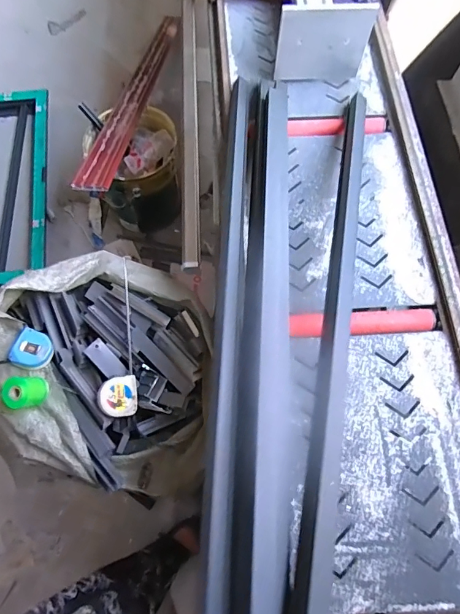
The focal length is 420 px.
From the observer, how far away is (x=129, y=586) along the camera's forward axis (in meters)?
0.771

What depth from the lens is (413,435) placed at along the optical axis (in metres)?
0.683

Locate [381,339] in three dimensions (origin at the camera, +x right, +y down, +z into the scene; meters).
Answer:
(0.264, 0.056, 0.744)

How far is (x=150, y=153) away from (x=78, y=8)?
1249 mm

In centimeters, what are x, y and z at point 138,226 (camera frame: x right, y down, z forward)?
(-34.6, -30.1, 160.0)

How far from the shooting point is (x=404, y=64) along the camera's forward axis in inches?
47.27

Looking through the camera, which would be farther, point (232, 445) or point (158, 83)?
point (158, 83)

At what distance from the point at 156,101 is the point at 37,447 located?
1.574 meters

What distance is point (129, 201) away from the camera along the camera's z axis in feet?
4.580

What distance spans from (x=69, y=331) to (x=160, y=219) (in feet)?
2.946

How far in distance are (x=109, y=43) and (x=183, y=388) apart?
194.2 cm

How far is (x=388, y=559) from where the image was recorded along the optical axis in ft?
2.006

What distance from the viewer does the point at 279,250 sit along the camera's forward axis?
25.81 inches

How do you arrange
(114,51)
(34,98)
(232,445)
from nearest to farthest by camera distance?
(232,445) → (34,98) → (114,51)

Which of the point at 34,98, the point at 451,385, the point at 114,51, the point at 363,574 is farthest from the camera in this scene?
the point at 114,51

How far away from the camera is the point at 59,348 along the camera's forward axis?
2.550 ft

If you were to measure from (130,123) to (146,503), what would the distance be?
1.149 m

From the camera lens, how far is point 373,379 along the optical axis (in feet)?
2.348

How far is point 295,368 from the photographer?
2.312ft

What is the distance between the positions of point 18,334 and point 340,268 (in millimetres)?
590

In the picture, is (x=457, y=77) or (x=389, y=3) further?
(x=457, y=77)

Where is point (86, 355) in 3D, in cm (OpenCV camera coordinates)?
(-25.4, 8.5, 74.6)

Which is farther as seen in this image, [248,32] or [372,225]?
[248,32]
